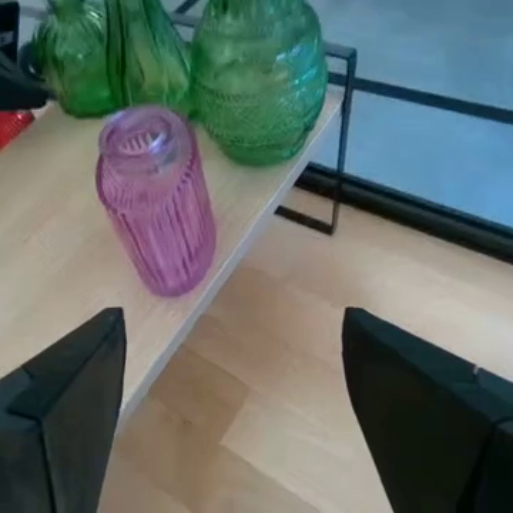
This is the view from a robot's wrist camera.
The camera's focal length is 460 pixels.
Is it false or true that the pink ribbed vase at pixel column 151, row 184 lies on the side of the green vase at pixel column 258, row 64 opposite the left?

false

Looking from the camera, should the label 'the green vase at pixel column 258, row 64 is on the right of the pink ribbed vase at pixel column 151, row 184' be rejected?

no

